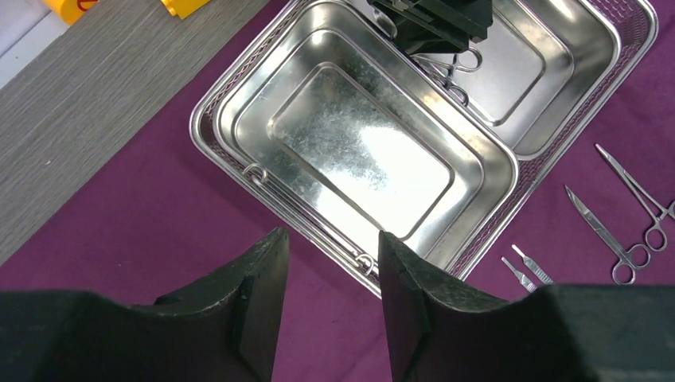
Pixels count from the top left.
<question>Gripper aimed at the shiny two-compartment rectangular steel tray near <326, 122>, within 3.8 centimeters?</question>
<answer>nope</answer>
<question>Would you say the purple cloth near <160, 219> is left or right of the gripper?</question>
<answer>left</answer>
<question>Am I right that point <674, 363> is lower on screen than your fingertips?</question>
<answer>yep</answer>
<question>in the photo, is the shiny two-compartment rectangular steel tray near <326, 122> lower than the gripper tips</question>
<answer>nope</answer>
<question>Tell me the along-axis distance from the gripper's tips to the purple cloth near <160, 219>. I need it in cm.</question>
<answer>10.3</answer>
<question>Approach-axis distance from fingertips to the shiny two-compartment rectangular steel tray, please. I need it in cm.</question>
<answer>17.9</answer>
